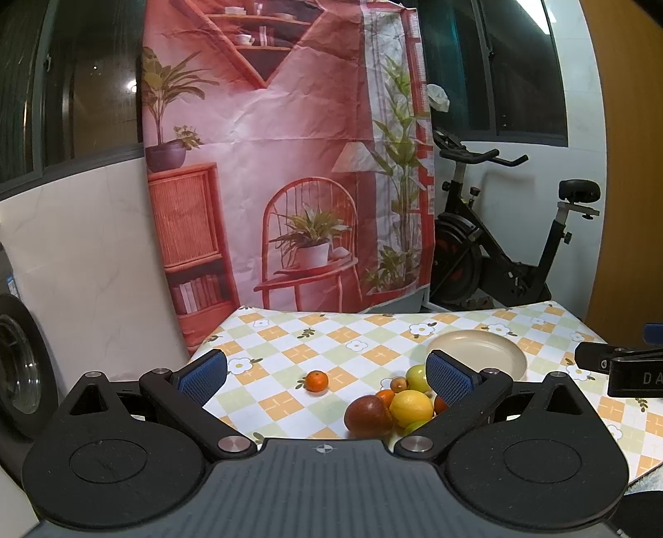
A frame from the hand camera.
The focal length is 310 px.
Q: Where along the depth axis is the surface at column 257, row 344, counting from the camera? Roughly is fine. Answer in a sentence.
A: The surface at column 257, row 344 sits about 636 millimeters away.
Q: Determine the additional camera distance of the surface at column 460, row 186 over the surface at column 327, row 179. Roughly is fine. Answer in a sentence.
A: That's about 313 millimeters.
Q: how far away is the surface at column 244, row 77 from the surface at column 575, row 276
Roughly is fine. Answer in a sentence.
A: I get 1690 millimeters.
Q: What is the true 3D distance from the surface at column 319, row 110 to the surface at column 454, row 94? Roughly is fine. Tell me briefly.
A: Straight line: 1278 millimeters.
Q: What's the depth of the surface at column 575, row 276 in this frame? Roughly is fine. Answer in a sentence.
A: It's roughly 1188 millimeters from the lens.
